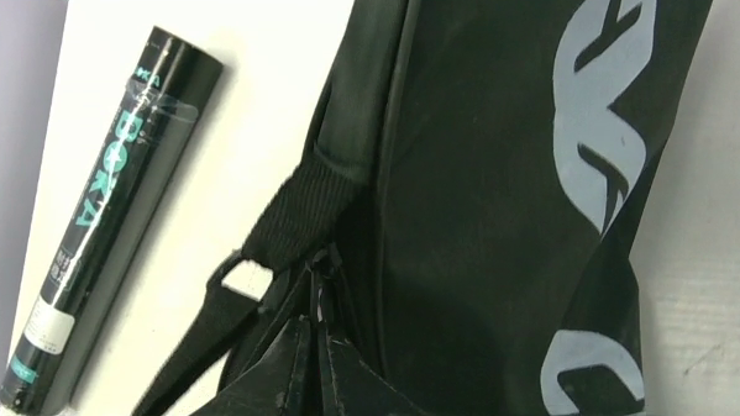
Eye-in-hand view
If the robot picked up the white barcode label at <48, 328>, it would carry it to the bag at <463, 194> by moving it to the right in the frame.
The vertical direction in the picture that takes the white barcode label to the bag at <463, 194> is up.
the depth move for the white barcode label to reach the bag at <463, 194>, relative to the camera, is closer
